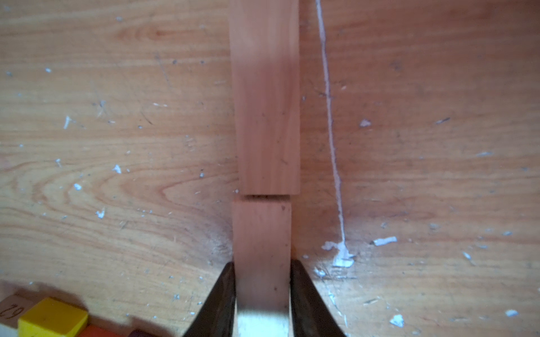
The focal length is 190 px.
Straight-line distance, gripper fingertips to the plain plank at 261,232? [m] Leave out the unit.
0.027
